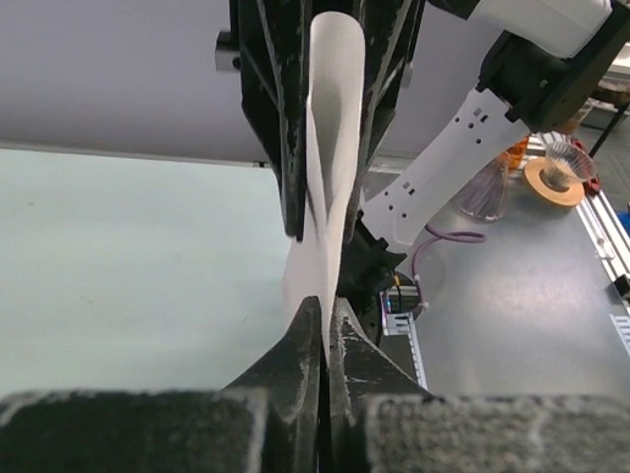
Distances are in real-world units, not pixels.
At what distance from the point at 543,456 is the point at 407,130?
869 mm

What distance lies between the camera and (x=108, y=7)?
65.0cm

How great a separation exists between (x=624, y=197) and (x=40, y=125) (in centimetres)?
247.9

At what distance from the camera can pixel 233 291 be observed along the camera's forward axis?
64.9 cm

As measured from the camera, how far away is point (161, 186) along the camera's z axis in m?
0.741

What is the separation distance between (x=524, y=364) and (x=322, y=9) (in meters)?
0.626

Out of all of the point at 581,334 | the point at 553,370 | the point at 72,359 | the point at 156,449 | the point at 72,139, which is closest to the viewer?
the point at 156,449

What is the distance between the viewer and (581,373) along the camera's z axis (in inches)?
25.90

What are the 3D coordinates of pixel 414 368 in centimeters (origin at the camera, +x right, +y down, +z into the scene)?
(13.1, 17.3, 61.6)

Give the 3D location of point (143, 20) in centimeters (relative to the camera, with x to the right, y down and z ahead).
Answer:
(-23.4, -29.4, 66.4)

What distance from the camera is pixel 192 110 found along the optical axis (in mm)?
781

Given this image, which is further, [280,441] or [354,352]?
[354,352]

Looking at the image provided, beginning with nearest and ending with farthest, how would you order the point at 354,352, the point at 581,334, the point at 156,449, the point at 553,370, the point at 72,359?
the point at 156,449
the point at 354,352
the point at 72,359
the point at 553,370
the point at 581,334

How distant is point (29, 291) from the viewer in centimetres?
59.8

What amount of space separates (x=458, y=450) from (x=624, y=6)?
18.51 inches

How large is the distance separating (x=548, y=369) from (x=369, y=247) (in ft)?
1.109

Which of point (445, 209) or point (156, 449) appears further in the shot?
point (445, 209)

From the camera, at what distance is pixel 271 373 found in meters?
0.087

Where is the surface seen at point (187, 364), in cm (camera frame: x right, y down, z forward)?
(-15.3, 15.4, 57.4)

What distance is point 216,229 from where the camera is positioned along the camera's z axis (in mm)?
708

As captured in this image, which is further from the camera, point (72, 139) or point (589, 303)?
point (72, 139)

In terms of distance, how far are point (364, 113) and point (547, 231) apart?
31.35 inches

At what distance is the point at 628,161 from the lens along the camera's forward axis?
2.486 metres
